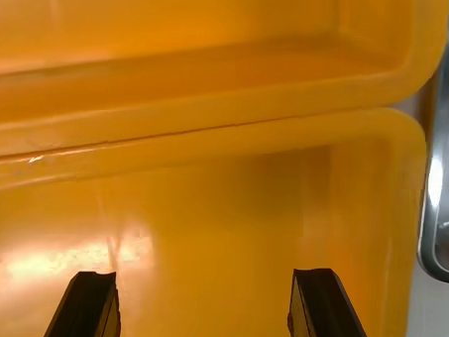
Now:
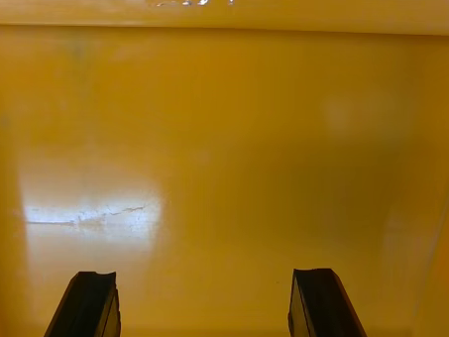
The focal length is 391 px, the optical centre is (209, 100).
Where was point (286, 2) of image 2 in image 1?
[99, 157]
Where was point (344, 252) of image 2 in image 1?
[251, 305]
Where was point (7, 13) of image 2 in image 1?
out of view
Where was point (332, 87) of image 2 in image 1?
[200, 174]
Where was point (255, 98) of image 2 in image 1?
[135, 195]
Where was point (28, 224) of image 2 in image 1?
out of view
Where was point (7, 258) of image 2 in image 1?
out of view
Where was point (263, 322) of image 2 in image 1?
out of view
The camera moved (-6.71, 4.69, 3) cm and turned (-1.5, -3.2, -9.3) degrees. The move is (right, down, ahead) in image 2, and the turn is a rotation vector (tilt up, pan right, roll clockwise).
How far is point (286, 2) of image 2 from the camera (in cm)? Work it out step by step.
Match in image 1: (99, 157)
Lens distortion: small
Corrected for the turn = (99, 157) rotated by (1.5, 3.2, 9.3) degrees = (116, 129)
Parallax in x = 116 - 286 = -170 px
Pixels from centre = 116 - 209 = -93 px
Depth = (focal length * move right - pixels from centre * move ahead) / parallax = (391 * (-6.71) - (-93) * 3) / (-170) = (-2623.61 - (-279)) / (-170) = -2344.61 / (-170) = 13.8 cm
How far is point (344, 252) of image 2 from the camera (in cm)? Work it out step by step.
Match in image 1: (251, 305)
Lens distortion: small
Corrected for the turn = (251, 305) rotated by (1.5, 3.2, 9.3) degrees = (240, 299)
Parallax in x = 240 - 344 = -104 px
Pixels from centre = 240 - 209 = 31 px
Depth = (focal length * move right - pixels from centre * move ahead) / parallax = (391 * (-6.71) - 31 * 3) / (-104) = (-2623.61 - 93) / (-104) = -2716.61 / (-104) = 26.1 cm
